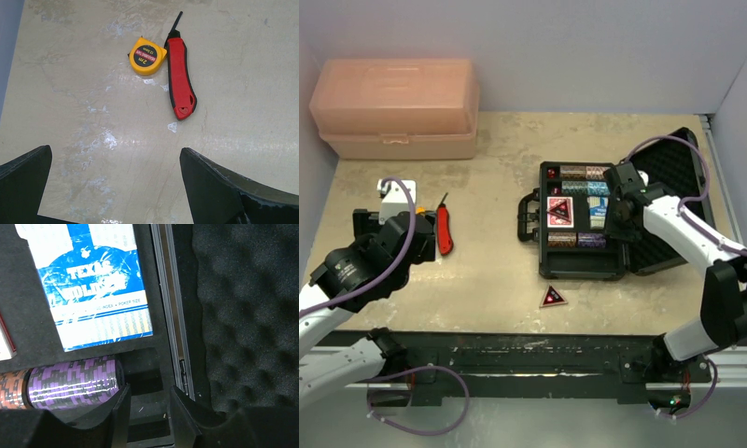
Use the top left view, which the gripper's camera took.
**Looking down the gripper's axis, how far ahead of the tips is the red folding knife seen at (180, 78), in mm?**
Approximately 201 mm

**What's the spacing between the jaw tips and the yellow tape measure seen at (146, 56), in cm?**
Approximately 26.1 cm

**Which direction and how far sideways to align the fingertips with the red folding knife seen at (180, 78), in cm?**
Right by 9.5 cm

